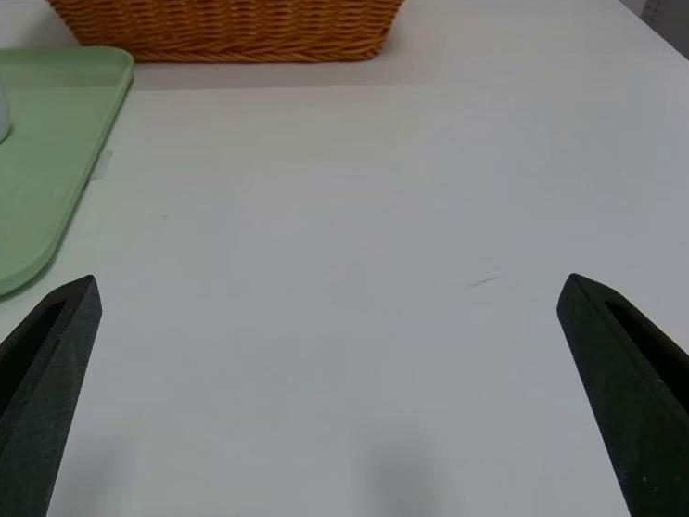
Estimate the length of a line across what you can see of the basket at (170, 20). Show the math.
Physical size ≈ 23.2 cm
Edge pixels: (64, 22), (392, 22)
Size in pixels = 392 - 64 = 328 px
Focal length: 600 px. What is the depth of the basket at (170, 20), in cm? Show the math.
Distance = focal length * physical size / size in pixels = 600 * 23.2 / 328 = 42.4 cm
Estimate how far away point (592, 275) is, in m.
0.272
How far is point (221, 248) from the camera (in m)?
0.292
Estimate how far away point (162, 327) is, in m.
0.256
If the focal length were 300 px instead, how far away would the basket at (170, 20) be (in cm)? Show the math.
Distance = focal length * physical size / size in pixels = 300 * 23.2 / 328 = 21.2 cm
